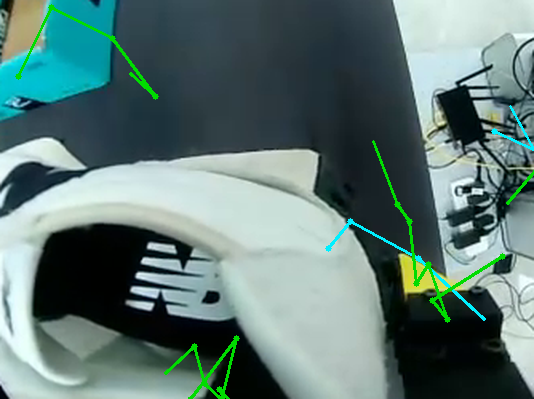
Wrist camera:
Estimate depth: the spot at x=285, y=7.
39.3 centimetres

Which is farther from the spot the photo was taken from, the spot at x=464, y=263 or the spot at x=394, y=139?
The spot at x=464, y=263

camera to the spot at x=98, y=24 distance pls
37.7 centimetres

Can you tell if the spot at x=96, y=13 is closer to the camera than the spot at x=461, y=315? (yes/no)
No

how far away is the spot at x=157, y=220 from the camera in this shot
8.3 centimetres

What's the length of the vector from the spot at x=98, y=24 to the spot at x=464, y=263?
122.3 centimetres

